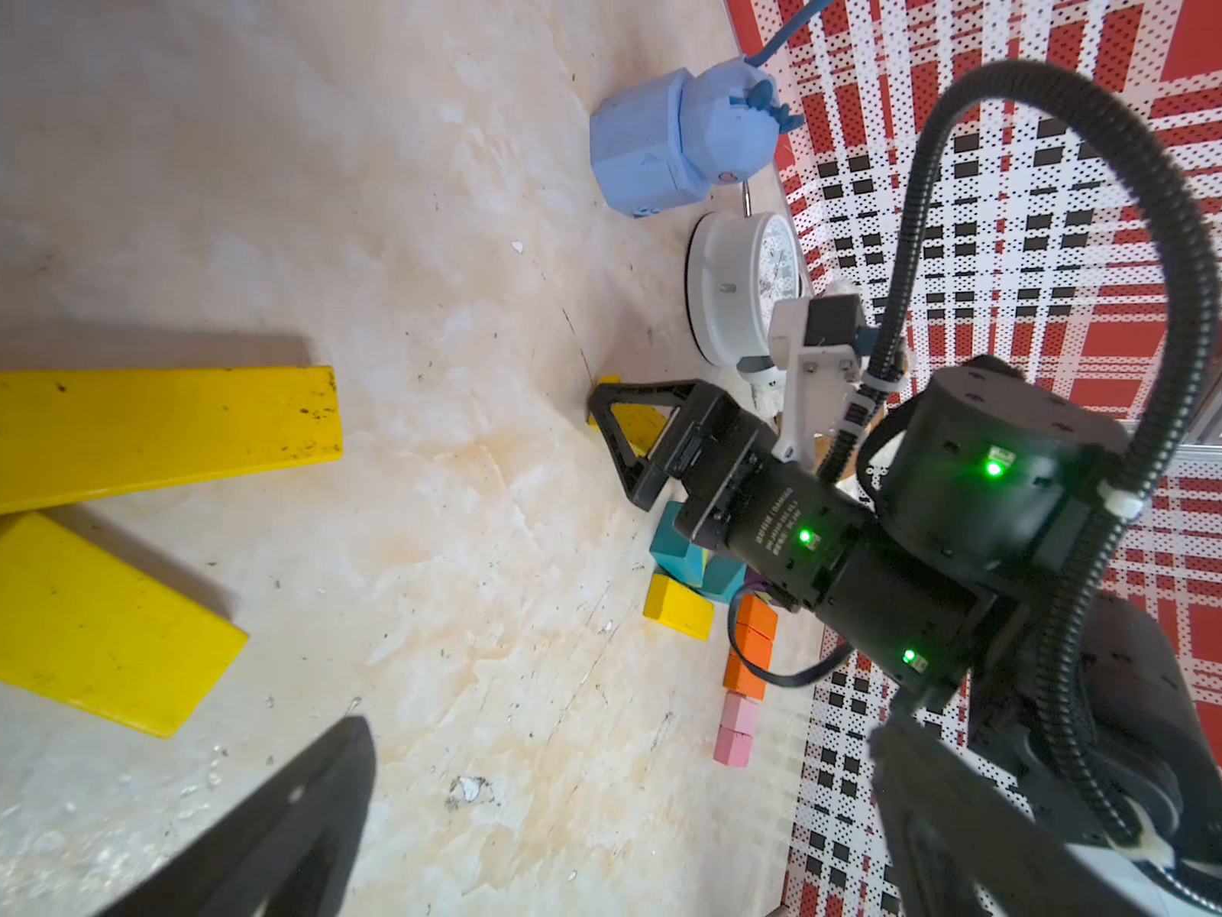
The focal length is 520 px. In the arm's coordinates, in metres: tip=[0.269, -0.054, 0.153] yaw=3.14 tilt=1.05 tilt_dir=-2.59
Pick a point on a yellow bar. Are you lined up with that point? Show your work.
Yellow bar: pixel (127, 444)
Going straight down, the gripper lands at: (274, 617)
Offset right in the picture ~ -0.041 m
Offset up in the picture ~ 0.054 m
Picture right, in the arm's axes = (cos(yaw), sin(yaw)) = (cos(3.14), sin(3.14)) = (-1.000, 0.002)
Picture up, in the arm's axes = (-sin(yaw), cos(yaw)) = (-0.002, -1.000)
Move = offset right * picture right + offset up * picture up = -0.041 * (-1.000, 0.002) + 0.054 * (-0.002, -1.000) = (0.041, -0.054) m
New position = tip + move = (0.269, -0.054) + (0.041, -0.054) = (0.310, -0.108) m
Distance to move = sqrt(0.041**2 + (-0.054)**2) = 0.068 m
Lined up (within 0.02 m)? 0.068 >= 0.02, so no
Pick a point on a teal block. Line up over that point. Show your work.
Teal block: pixel (683, 562)
Going straight down, the gripper lands at: (274, 617)
Offset right in the picture ~ 0.245 m
Offset up in the picture ~ -0.020 m (as if seen from straight overhead; perspective puts the point's pixel above the landing spot)
Picture right, in the arm's axes = (cos(yaw), sin(yaw)) = (cos(3.14), sin(3.14)) = (-1.000, 0.002)
Picture up, in the arm's axes = (-sin(yaw), cos(yaw)) = (-0.002, -1.000)
Move = offset right * picture right + offset up * picture up = 0.245 * (-1.000, 0.002) + (-0.020) * (-0.002, -1.000) = (-0.245, 0.020) m
New position = tip + move = (0.269, -0.054) + (-0.245, 0.020) = (0.024, -0.034) m
Distance to move = sqrt((-0.245)**2 + 0.020**2) = 0.246 m
Lined up already (within 0.02 m)? 0.246 >= 0.02, so no
